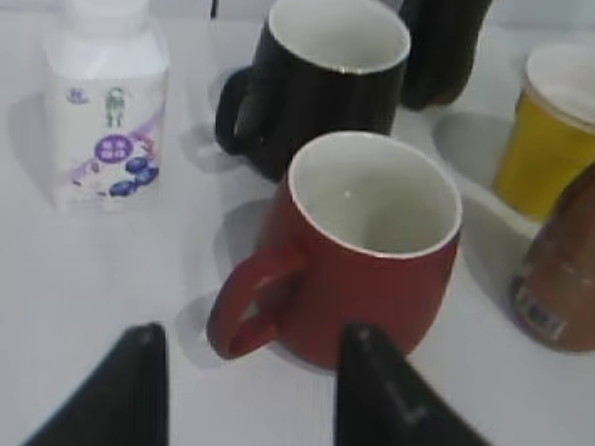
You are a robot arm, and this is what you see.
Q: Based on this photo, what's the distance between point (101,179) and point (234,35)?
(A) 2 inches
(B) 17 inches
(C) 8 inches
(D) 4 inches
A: C
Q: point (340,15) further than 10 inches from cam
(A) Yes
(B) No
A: A
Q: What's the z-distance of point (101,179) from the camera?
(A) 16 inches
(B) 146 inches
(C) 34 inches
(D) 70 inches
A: A
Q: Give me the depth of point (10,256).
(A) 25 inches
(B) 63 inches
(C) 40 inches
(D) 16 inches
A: D
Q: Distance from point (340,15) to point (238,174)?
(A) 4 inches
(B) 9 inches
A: A
